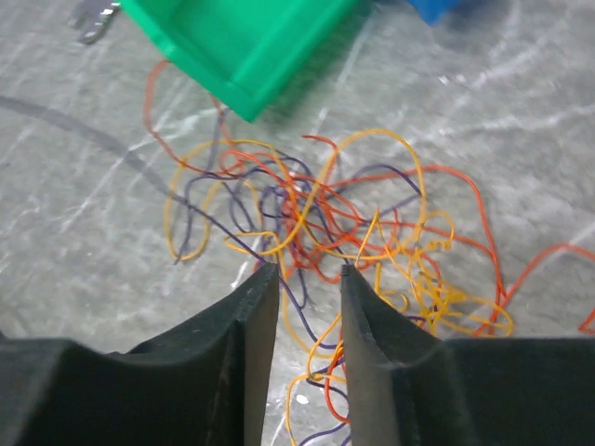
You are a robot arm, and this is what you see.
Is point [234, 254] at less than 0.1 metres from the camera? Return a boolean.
False
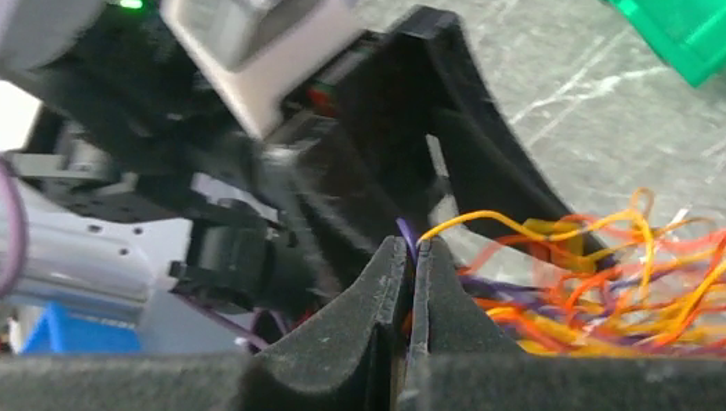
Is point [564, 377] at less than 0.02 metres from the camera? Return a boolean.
False
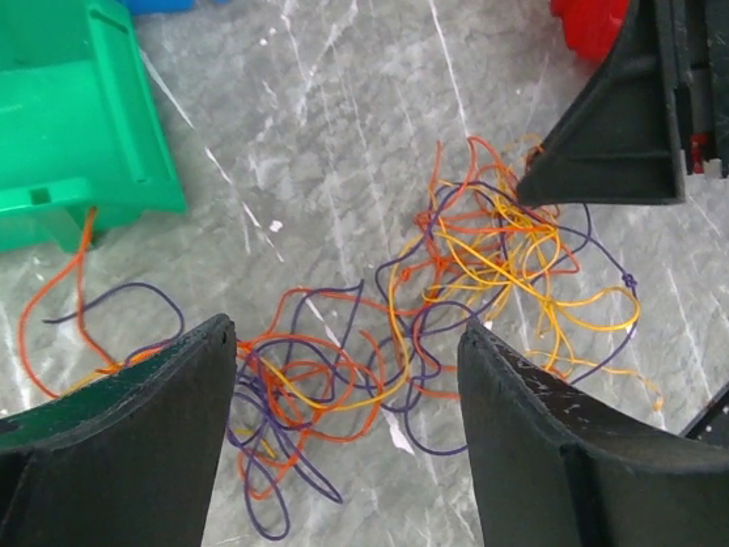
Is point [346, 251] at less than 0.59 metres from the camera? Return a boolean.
True
